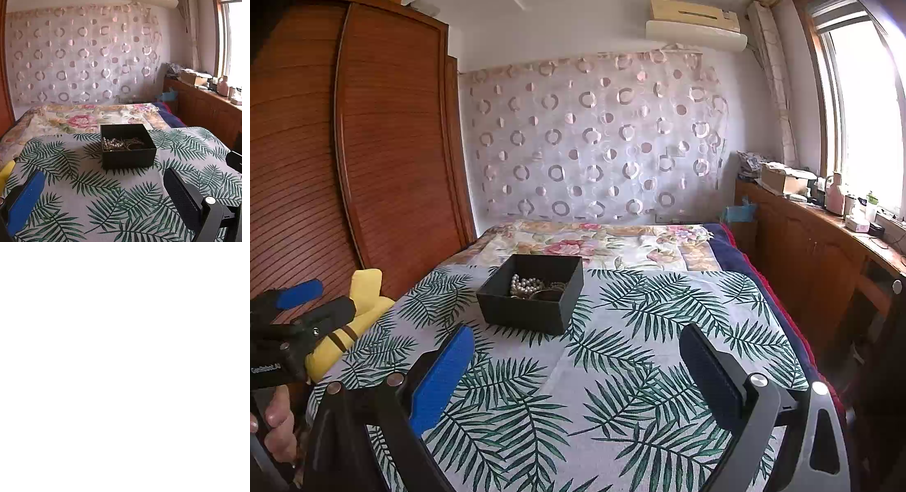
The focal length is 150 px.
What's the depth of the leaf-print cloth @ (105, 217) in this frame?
226 mm
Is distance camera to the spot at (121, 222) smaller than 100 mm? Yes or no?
no
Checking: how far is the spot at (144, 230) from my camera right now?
206 mm
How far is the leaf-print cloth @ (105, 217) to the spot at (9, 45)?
2407 mm
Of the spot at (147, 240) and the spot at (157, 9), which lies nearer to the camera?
the spot at (147, 240)
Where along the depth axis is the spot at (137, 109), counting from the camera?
1507 mm
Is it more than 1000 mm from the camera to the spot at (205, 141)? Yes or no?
no
